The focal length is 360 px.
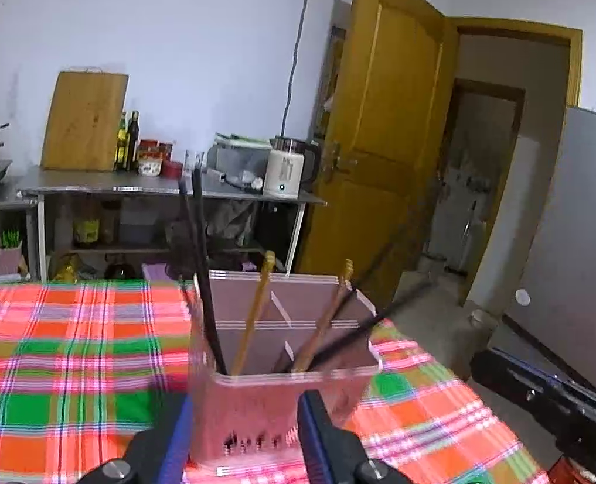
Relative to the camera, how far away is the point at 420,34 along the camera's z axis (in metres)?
1.631

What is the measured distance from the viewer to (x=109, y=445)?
0.233 metres

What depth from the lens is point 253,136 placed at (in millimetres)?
1750

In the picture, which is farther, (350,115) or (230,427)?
(350,115)

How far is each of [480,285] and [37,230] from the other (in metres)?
3.134

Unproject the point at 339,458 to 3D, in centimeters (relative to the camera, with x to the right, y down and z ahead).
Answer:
(1.2, 5.2, 7.7)

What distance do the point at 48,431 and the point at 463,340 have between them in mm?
2558

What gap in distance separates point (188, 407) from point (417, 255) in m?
3.633

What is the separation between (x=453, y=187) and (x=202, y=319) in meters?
3.929

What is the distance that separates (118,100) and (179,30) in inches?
17.18

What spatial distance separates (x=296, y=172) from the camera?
4.641ft

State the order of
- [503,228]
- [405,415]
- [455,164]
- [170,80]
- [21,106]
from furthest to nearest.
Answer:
[455,164] > [503,228] > [170,80] > [21,106] > [405,415]

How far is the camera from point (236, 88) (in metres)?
1.621

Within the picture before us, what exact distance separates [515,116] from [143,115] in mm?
2779

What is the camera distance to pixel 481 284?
2.866 metres

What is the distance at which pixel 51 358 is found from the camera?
30.8 cm

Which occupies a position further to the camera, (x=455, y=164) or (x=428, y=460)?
(x=455, y=164)

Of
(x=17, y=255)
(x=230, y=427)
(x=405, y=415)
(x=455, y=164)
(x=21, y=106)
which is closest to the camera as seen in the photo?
(x=230, y=427)

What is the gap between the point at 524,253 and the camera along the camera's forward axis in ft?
8.282

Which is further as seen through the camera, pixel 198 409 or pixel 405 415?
pixel 405 415

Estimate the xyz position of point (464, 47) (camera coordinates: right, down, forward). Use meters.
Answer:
(1.651, -1.934, 2.856)

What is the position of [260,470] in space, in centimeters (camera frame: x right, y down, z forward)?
(-2.7, 19.5, 26.4)

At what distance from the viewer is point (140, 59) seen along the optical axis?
133.8 centimetres
